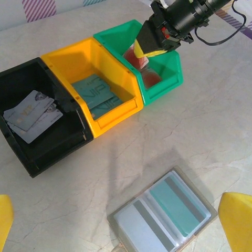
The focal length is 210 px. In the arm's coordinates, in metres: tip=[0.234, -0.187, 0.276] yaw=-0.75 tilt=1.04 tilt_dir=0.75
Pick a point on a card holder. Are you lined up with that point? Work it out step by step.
Card holder: at (161, 212)
Going straight down, the gripper lands at: (94, 244)
Offset right in the image ≈ 0.106 m
Offset up in the image ≈ 0.044 m
Image right, in the arm's axes = (cos(yaw), sin(yaw)) = (cos(-0.75), sin(-0.75)) = (0.732, -0.682)
Image up, in the arm's axes = (-sin(yaw), cos(yaw)) = (0.682, 0.732)
Move = offset right × image right + offset up × image up = 0.106 × (0.732, -0.682) + 0.044 × (0.682, 0.732) = (0.108, -0.040) m
New position = tip + move = (0.234, -0.187) + (0.108, -0.040) = (0.342, -0.227) m
Distance to move = √(0.108² + (-0.040)²) = 0.115 m
Lined up (within 0.02 m)? 0.115 ≥ 0.02, so no
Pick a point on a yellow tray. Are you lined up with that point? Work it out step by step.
Yellow tray: at (74, 55)
Going straight down, the gripper lands at: (94, 244)
Offset right in the image ≈ -0.057 m
Offset up in the image ≈ 0.337 m
Image right, in the arm's axes = (cos(yaw), sin(yaw)) = (cos(-0.75), sin(-0.75)) = (0.732, -0.682)
Image up, in the arm's axes = (-sin(yaw), cos(yaw)) = (0.682, 0.732)
Move = offset right × image right + offset up × image up = -0.057 × (0.732, -0.682) + 0.337 × (0.682, 0.732) = (0.188, 0.286) m
New position = tip + move = (0.234, -0.187) + (0.188, 0.286) = (0.422, 0.099) m
Distance to move = √(0.188² + 0.286²) = 0.342 m
Lined up (within 0.02 m)? 0.342 ≥ 0.02, so no
